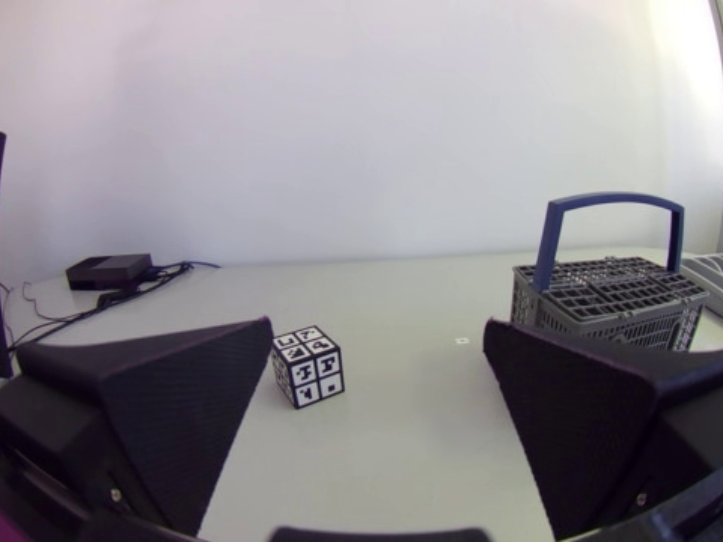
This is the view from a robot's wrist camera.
Operator: Depth of the point at (399, 390) from the viewer? Use a full sentence.
Robot: From where the picture was taken, the point at (399, 390) is about 36.3 cm away.
Operator: Depth of the point at (311, 285) from the viewer? Use a full sentence.
Robot: From where the picture was taken, the point at (311, 285) is about 67.7 cm away.
Operator: Depth of the point at (398, 107) from the viewer? Use a full sentence.
Robot: From where the picture was taken, the point at (398, 107) is about 70.1 cm away.
Operator: Depth of the point at (454, 462) from the viewer? Use a full sentence.
Robot: From where the picture was taken, the point at (454, 462) is about 25.7 cm away.
Operator: Depth of the point at (282, 176) from the viewer? Use a full sentence.
Robot: From where the picture was taken, the point at (282, 176) is about 75.1 cm away.
Operator: Depth of the point at (136, 14) from the viewer? Use a full sentence.
Robot: From where the picture was taken, the point at (136, 14) is about 56.9 cm away.
Operator: Estimate the real-world distance between the point at (259, 337) and the point at (398, 107). Use a full sentence.
Robot: The point at (398, 107) lies at a distance from the point at (259, 337) of about 72.5 cm.
